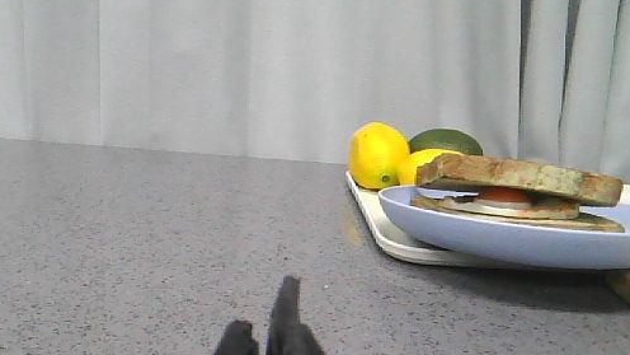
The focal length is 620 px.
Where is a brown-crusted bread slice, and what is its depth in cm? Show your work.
Pixel: (521, 177)
Endpoints: (518, 189), (522, 159)
Size in the image = sqrt((522 - 518)**2 + (189 - 159)**2) = 30 px
True size ~ 2.2 cm
Distance = focal length * true size / size in the image = 620 * 2.2 / 30 = 45.5 cm
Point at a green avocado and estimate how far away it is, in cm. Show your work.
Pixel: (445, 141)
Endpoints: (410, 139), (478, 142)
Size in the image = sqrt((478 - 410)**2 + (142 - 139)**2) = 68 px
True size ~ 6.8 cm
Distance = focal length * true size / size in the image = 620 * 6.8 / 68 = 62.0 cm
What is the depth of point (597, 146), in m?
0.787
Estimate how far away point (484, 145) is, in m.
0.789
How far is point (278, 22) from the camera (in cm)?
74.0
